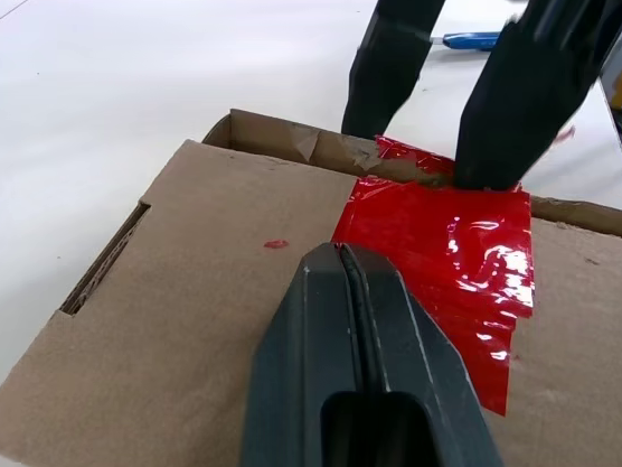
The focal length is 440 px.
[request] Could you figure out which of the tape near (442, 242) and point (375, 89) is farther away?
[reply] point (375, 89)
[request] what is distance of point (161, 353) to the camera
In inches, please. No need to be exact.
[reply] approximately 3 inches
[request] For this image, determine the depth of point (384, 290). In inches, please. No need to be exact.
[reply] approximately 3 inches
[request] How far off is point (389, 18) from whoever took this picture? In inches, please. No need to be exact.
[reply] approximately 6 inches
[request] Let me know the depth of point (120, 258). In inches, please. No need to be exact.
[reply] approximately 4 inches
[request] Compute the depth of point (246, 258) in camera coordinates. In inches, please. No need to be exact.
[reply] approximately 4 inches
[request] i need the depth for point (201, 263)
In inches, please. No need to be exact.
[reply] approximately 4 inches
